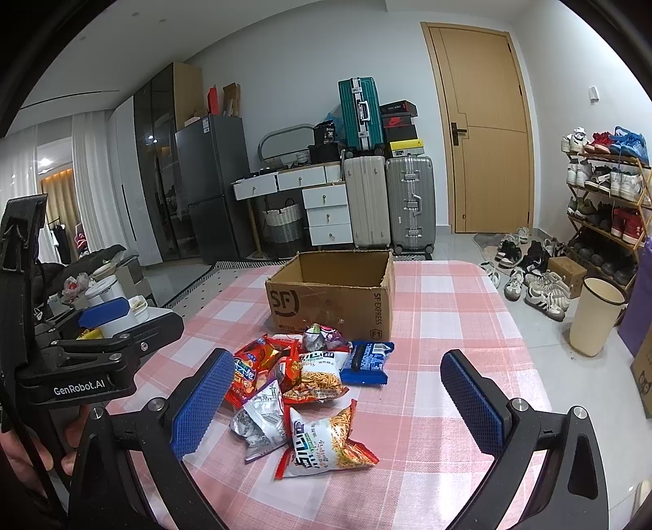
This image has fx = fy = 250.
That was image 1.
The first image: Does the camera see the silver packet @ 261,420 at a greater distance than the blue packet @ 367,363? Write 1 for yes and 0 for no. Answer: 0
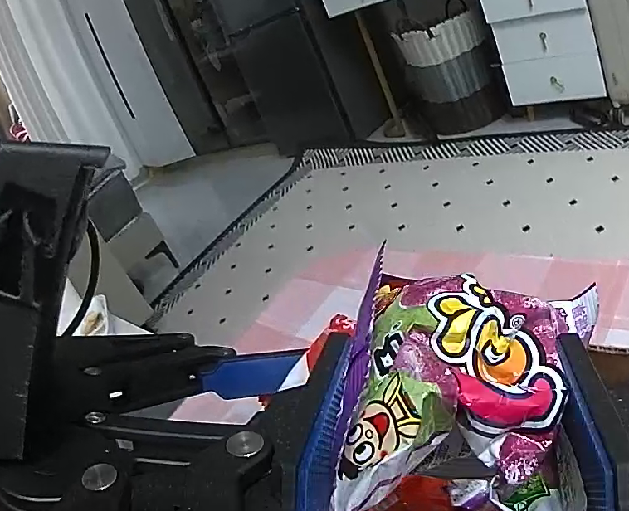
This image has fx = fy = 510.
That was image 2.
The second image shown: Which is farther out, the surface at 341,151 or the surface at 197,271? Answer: surface at 341,151
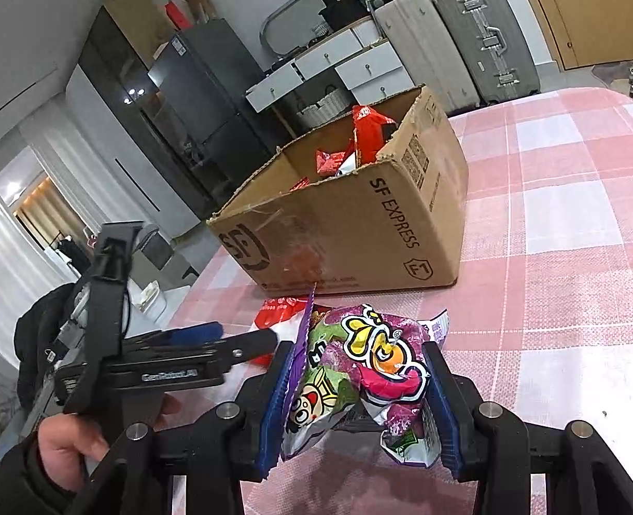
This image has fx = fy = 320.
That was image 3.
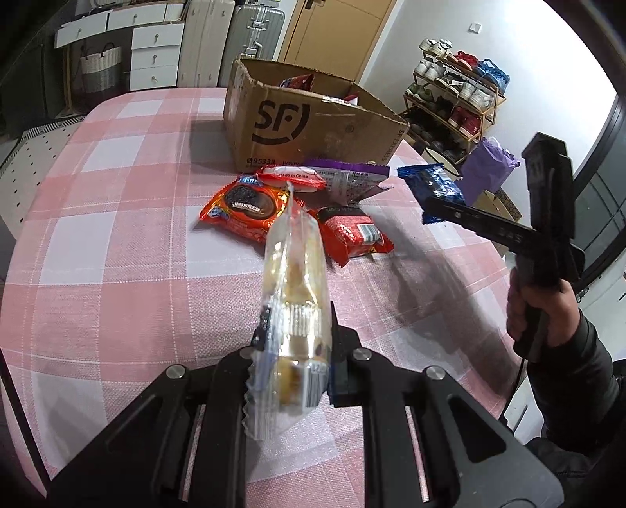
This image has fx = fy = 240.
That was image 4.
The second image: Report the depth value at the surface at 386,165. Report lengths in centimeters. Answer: 196.1
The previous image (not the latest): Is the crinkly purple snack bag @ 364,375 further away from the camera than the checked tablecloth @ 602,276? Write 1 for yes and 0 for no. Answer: 0
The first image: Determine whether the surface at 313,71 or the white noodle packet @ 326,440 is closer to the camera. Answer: white noodle packet @ 326,440
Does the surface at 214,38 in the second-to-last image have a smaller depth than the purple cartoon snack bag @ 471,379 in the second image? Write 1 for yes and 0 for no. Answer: 0
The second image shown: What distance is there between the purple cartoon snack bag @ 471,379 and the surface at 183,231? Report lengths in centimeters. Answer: 244.6
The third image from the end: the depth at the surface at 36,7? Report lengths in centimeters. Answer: 301.1
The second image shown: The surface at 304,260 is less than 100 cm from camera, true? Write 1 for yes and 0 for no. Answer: 0
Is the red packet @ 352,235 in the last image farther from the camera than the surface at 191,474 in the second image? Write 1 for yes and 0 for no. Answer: 1
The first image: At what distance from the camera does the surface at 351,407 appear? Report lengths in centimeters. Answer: 24.3
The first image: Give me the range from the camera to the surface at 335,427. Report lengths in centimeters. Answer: 21.7
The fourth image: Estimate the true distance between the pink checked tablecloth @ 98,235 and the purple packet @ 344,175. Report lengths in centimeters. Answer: 24.7
